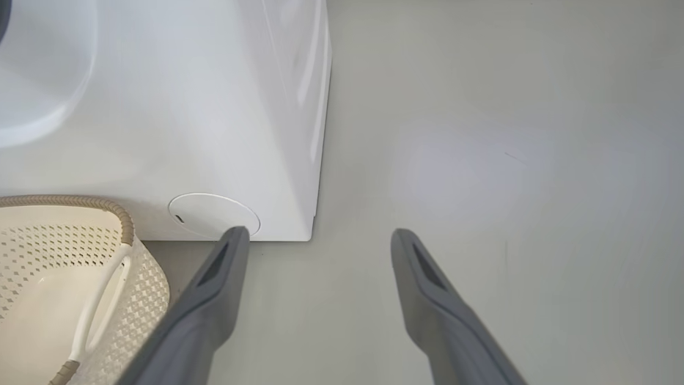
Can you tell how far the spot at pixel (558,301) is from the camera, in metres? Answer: About 0.380 metres
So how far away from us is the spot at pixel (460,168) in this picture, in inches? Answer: About 19.5 inches
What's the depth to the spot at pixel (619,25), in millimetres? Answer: About 661 millimetres
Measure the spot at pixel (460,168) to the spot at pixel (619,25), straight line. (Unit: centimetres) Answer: About 46.7 centimetres
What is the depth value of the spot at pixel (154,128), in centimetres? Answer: About 27.7 centimetres
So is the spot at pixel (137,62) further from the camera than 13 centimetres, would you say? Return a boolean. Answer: True
